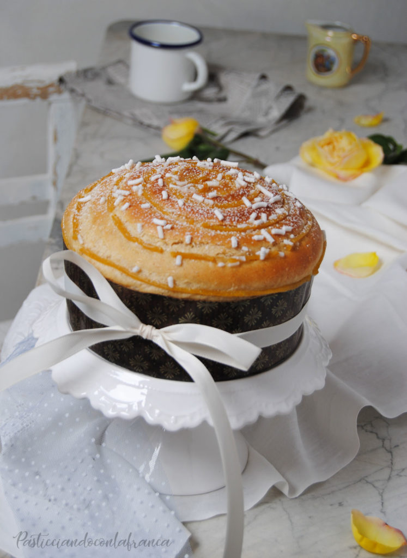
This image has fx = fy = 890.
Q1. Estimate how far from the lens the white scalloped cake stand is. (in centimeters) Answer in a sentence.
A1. The range from the camera to the white scalloped cake stand is 70.3 cm.

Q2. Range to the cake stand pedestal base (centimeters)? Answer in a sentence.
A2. The z-distance from the camera to the cake stand pedestal base is 77.6 cm.

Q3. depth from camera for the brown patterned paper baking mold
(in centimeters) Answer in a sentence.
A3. The brown patterned paper baking mold has a depth from the camera of 69.1 cm.

